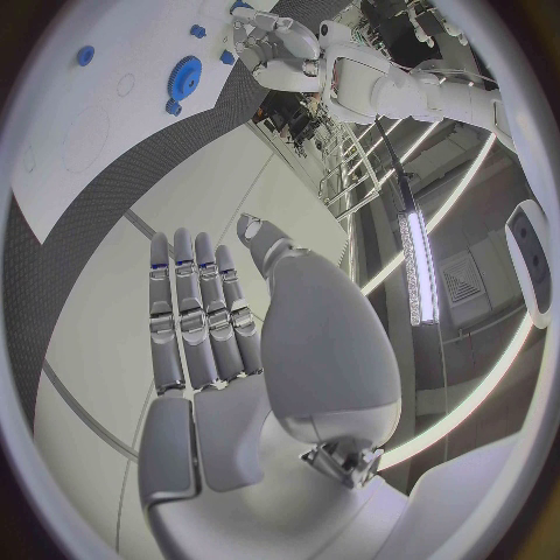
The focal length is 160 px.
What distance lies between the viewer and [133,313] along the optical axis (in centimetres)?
88.4

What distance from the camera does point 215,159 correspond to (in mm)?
1120

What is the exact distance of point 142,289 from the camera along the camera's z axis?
0.93 meters

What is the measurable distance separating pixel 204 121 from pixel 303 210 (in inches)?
47.24

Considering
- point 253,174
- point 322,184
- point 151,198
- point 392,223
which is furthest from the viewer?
point 322,184

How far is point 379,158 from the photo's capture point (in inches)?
107.91

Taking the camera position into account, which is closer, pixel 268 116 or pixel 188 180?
pixel 188 180

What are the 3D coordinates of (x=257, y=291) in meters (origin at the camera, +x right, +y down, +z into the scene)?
(-0.142, 0.070, 1.253)

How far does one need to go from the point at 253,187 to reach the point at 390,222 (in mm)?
2255

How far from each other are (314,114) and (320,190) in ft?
4.36

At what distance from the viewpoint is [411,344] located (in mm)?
1526

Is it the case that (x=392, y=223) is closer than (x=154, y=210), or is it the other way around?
(x=154, y=210)

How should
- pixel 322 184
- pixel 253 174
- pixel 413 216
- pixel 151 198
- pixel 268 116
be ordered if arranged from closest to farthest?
1. pixel 413 216
2. pixel 151 198
3. pixel 253 174
4. pixel 268 116
5. pixel 322 184

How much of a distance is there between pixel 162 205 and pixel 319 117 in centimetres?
191.4

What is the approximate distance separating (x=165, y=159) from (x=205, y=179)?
3.200 ft

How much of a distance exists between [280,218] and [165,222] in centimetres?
94.7

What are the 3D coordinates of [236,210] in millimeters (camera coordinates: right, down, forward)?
(-310, -447, 1196)

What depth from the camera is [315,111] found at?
1.44m

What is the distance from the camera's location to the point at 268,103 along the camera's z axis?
145.1 cm

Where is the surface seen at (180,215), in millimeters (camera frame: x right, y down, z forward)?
(-727, -400, 1045)

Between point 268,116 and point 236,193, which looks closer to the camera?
point 236,193

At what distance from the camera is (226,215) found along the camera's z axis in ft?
3.85

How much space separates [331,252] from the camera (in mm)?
1528
